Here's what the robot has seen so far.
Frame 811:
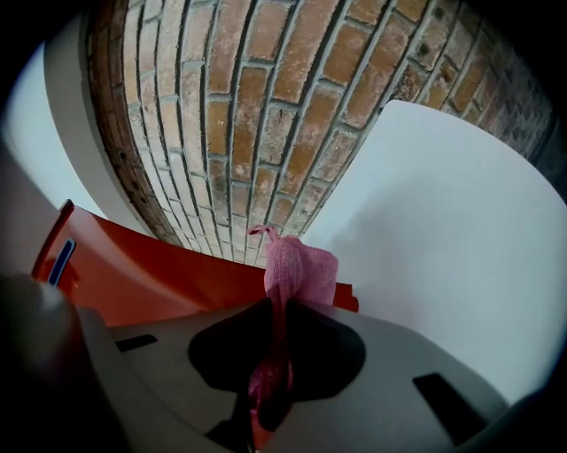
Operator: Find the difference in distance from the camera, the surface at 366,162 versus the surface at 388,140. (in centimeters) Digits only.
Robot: 5.0
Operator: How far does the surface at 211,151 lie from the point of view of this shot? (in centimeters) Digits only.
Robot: 24.8
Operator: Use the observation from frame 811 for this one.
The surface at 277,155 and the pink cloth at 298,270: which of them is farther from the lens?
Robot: surface at 277,155
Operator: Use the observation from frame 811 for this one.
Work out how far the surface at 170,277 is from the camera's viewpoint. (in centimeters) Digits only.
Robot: 10.6
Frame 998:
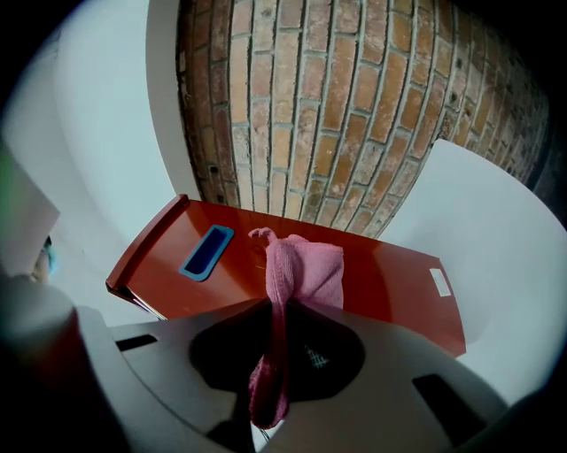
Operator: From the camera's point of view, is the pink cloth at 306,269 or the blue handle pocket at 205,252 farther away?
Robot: blue handle pocket
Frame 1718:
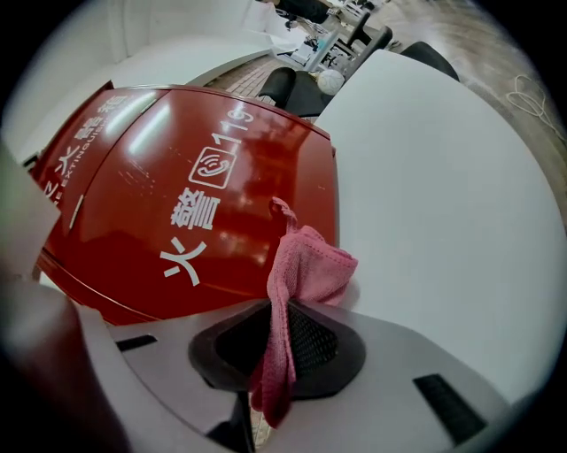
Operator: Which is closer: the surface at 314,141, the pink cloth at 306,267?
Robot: pink cloth at 306,267
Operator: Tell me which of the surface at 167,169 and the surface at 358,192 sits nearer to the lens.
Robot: surface at 167,169
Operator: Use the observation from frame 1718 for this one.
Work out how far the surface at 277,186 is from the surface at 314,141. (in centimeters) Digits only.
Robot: 12.4
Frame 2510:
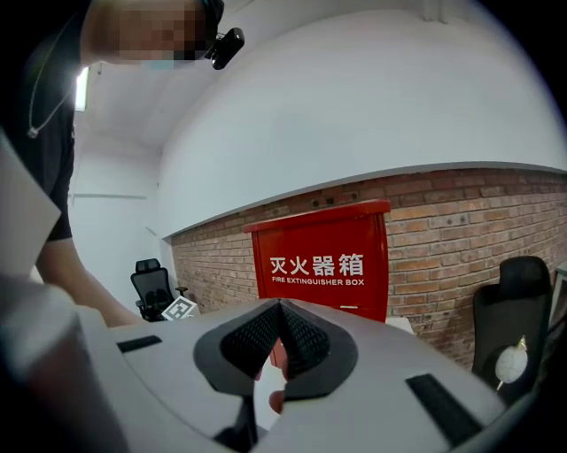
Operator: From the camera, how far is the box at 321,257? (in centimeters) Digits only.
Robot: 28.1
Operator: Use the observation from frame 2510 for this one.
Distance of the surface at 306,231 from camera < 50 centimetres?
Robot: Yes
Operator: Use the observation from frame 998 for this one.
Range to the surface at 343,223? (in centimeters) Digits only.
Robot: 44.8
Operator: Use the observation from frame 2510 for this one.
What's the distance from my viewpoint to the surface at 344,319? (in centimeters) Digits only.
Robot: 7.1
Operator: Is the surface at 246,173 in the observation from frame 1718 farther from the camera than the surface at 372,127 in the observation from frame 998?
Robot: No
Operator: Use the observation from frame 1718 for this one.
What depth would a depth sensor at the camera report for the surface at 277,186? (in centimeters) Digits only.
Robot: 13.6
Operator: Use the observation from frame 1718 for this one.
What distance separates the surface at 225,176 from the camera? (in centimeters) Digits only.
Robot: 11.8
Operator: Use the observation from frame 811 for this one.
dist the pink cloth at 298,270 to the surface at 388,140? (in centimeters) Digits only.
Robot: 22.8
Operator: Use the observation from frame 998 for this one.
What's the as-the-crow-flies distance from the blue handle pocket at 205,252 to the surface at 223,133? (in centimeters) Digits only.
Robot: 37.0
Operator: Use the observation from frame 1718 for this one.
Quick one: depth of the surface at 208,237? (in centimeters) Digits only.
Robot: 10.2
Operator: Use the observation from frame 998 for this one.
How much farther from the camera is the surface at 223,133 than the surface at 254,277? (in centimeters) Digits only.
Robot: 18.7
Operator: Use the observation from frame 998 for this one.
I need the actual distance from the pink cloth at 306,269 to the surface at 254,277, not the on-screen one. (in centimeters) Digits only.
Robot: 5.4
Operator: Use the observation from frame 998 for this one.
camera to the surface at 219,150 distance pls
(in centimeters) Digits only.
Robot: 36.3
